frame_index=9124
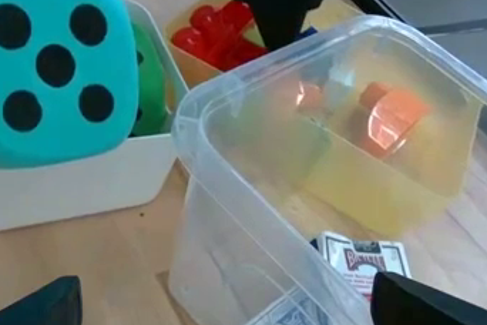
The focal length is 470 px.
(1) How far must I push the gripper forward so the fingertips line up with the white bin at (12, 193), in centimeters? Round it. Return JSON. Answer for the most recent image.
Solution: {"answer_cm": 16}
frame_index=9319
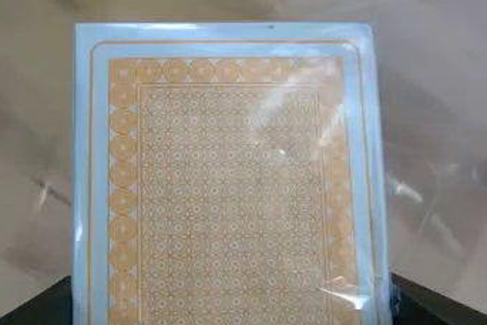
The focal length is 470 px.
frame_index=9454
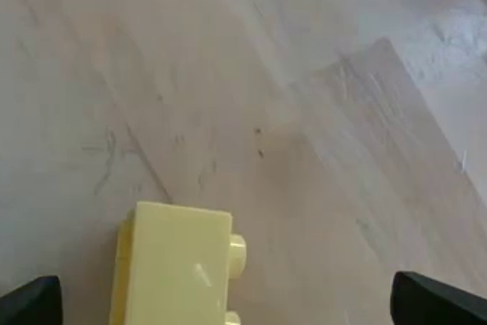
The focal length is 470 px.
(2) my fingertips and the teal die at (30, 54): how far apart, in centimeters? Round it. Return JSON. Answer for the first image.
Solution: {"answer_cm": 14}
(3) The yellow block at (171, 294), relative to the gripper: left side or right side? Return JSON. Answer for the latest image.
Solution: {"answer": "left"}
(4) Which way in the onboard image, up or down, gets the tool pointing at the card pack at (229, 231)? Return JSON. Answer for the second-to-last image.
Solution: {"answer": "up"}
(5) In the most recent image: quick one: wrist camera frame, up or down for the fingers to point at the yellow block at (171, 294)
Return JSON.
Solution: {"answer": "up"}
